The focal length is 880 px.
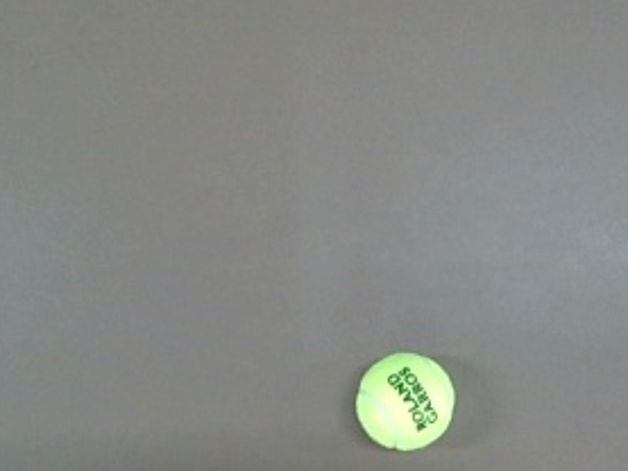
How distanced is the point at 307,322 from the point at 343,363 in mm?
40

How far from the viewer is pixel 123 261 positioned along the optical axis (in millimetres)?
679

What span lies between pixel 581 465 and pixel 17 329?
426mm

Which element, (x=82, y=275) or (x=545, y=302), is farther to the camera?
(x=82, y=275)

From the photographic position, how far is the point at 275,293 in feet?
2.16

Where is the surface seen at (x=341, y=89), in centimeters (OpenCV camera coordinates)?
(2.2, -10.4, 66.1)

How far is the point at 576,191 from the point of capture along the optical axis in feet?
2.05

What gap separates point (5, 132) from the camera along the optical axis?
0.70m

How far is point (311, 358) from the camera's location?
65.0 centimetres

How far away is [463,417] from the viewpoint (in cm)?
62.7

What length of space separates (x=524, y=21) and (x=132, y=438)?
16.45 inches

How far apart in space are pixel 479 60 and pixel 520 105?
0.04 m

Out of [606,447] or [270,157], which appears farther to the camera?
[270,157]

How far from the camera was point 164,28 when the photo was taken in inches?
27.05

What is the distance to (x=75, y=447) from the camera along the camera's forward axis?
2.209 ft

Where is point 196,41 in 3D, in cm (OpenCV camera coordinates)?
(-8.1, -13.7, 68.2)

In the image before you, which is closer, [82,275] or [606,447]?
[606,447]

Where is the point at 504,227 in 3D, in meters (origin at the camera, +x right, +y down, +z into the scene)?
(0.138, -0.006, 0.633)

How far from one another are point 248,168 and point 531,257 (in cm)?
21.5

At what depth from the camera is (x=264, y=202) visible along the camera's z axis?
2.180 feet

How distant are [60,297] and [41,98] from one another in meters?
0.14
